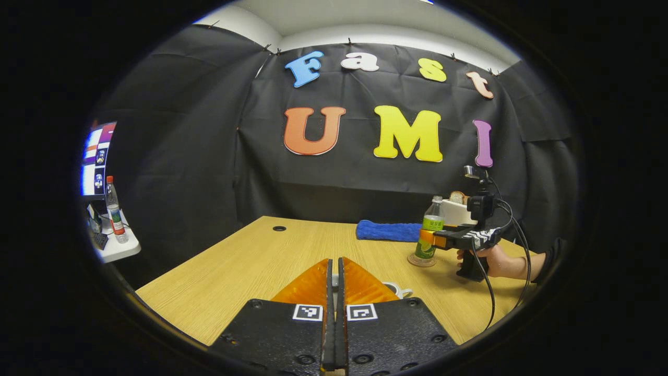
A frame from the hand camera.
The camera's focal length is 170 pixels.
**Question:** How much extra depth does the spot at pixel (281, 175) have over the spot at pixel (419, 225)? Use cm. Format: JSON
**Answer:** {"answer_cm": 12.1}

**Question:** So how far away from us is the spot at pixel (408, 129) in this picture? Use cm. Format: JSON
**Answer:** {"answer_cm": 67.5}

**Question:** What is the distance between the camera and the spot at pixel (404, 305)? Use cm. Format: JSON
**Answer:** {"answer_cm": 6.2}

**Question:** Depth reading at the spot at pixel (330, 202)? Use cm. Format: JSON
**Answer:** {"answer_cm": 74.0}

